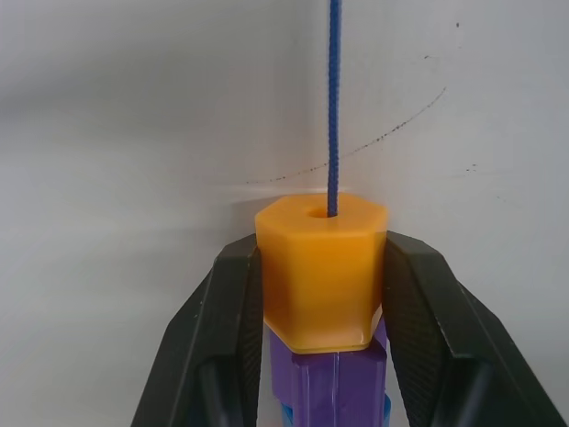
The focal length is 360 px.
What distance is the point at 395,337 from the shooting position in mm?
82

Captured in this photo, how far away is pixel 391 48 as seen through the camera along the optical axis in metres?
0.09

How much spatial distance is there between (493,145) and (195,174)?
0.08 m

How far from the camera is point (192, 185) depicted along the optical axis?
0.333 ft

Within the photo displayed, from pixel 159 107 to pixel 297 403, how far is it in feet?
0.28

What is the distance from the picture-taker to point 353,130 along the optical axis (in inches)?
3.76

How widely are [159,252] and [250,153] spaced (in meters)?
0.04

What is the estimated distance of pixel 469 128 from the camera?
0.313 ft

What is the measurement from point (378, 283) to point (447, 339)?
0.091 feet

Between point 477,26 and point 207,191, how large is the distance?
0.266ft

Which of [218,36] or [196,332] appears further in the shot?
[218,36]

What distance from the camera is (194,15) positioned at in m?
0.08

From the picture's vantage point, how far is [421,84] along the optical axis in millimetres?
91

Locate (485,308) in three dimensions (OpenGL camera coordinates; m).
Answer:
(0.036, -0.017, -0.065)

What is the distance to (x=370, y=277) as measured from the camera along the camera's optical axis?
0.08 m

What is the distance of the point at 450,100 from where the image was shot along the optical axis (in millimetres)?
93

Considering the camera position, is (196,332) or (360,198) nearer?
(196,332)

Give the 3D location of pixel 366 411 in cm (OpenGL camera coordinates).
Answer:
(2.2, -5.3, -9.7)

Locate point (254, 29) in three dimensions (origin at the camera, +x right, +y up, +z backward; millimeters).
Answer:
(-7, 44, -85)
